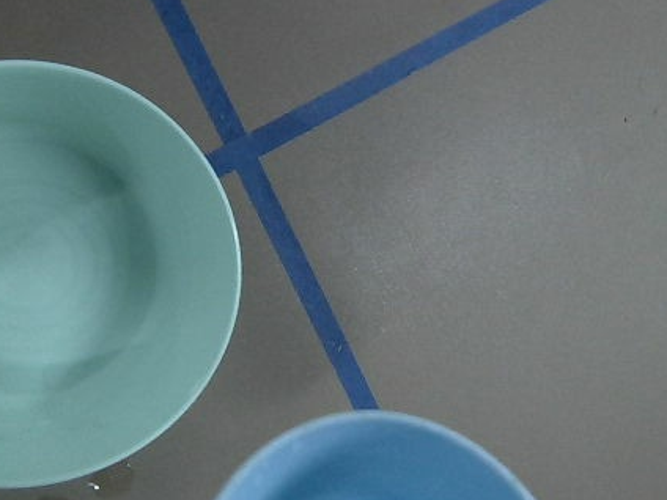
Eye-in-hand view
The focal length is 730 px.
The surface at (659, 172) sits 36.3 cm from the camera.
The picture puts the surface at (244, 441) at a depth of 27.5 cm.
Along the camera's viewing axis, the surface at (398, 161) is 29.9 cm out.
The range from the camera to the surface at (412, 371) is 30.6 cm.
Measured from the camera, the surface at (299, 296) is 28.2 cm away.
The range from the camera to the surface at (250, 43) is 26.9 cm.
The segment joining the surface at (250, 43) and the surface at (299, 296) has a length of 9.8 cm.
